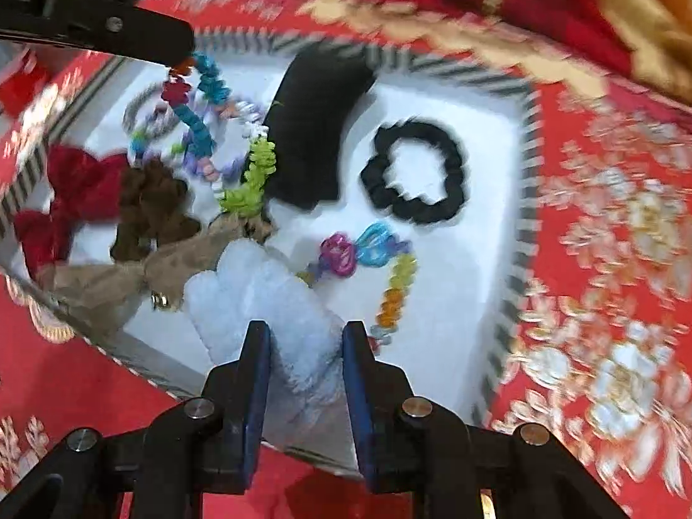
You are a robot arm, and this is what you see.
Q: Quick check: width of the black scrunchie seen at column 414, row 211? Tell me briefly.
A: Roughly 5.3 centimeters.
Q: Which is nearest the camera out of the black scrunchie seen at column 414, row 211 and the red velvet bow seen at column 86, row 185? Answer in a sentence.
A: The black scrunchie sits closer.
